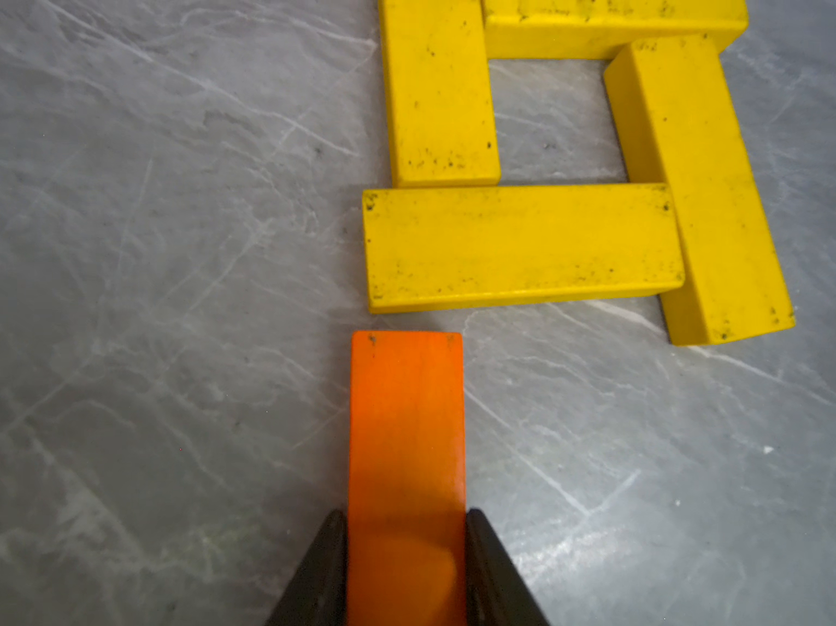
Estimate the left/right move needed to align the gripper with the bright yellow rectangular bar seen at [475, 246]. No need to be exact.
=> right 0.02 m
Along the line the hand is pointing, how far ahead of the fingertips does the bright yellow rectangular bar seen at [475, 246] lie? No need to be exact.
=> 0.03 m
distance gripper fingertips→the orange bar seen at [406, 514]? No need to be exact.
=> 0.01 m
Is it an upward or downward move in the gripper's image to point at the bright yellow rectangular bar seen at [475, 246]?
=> up
